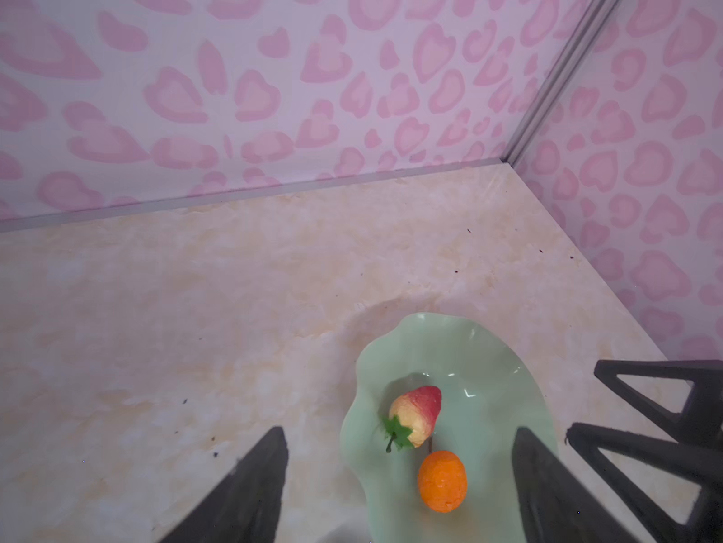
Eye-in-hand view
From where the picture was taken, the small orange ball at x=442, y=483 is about 28.8 centimetres away.
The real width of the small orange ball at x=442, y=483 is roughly 4.7 centimetres.
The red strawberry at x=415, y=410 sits 31.0 centimetres from the camera.
